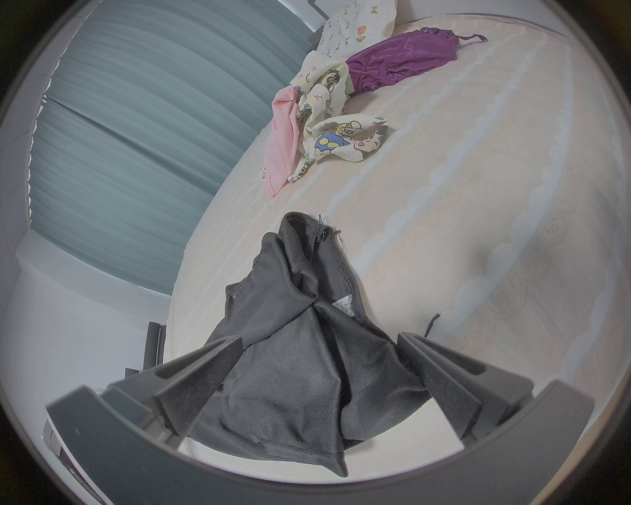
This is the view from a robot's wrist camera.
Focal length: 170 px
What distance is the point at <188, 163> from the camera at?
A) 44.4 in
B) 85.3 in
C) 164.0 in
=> A
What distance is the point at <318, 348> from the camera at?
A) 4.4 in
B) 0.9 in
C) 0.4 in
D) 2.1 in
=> A
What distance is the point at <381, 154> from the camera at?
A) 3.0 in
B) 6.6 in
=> B
